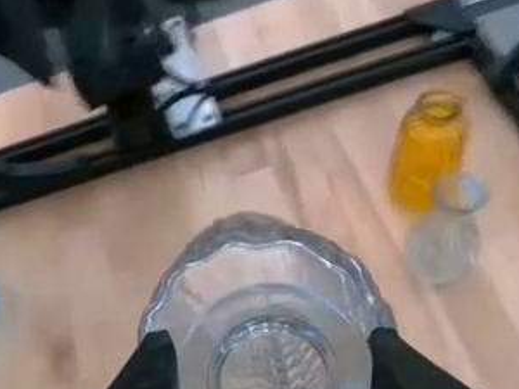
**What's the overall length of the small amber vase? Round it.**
roughly 11 centimetres

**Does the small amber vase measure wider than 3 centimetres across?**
yes

